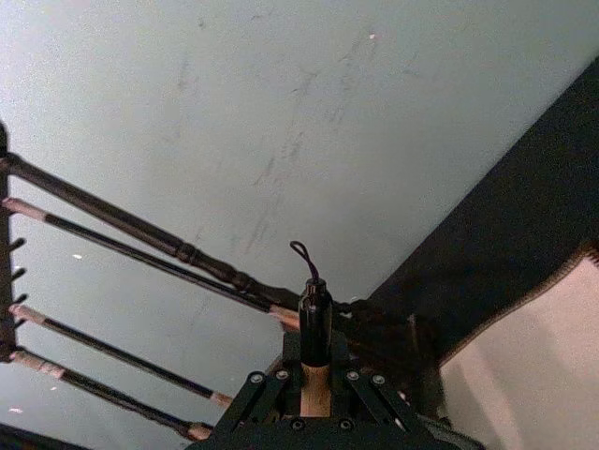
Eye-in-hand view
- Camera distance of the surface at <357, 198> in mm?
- Close to 381 millimeters.
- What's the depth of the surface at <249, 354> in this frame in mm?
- Close to 575 millimeters.
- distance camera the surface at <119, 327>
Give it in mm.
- I'd say 586 millimeters.
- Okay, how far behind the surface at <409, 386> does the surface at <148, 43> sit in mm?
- 73 millimeters more distance.
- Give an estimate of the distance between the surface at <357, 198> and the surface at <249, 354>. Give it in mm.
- Straight line: 331 millimeters.
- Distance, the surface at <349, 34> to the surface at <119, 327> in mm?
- The distance is about 541 millimeters.
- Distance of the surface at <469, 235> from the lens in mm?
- 314 millimeters or so.
